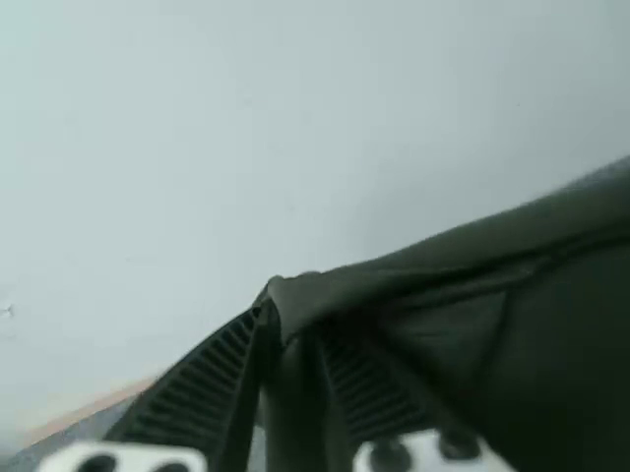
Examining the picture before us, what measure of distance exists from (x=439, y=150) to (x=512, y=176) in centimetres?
11.5

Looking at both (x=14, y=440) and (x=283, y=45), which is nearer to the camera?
(x=283, y=45)

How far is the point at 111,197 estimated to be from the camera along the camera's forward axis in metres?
0.418

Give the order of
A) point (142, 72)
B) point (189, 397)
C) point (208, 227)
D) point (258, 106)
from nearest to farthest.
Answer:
1. point (189, 397)
2. point (142, 72)
3. point (258, 106)
4. point (208, 227)

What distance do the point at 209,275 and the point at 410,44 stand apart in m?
0.314

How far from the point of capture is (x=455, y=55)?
1.462 feet

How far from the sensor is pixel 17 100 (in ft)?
1.186

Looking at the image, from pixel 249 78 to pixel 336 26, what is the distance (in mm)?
90

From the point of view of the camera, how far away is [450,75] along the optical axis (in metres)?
0.455

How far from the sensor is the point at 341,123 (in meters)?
0.448

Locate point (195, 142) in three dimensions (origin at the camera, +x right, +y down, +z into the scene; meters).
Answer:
(-0.110, -0.089, 0.417)

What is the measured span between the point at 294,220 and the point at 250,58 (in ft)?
0.564

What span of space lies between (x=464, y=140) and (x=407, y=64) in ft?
0.381

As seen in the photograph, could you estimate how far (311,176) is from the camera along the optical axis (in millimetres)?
467

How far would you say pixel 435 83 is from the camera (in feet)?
1.490

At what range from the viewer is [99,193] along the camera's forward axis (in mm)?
412

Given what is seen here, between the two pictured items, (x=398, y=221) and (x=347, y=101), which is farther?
(x=398, y=221)

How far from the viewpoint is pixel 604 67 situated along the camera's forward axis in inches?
19.81

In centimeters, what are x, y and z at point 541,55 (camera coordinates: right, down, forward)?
(24.3, -19.3, 47.4)

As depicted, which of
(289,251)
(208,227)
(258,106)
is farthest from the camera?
(289,251)

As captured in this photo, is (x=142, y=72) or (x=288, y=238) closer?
(x=142, y=72)

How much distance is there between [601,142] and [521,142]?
12.2 cm

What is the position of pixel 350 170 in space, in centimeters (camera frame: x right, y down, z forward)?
(4.1, -7.1, 47.6)
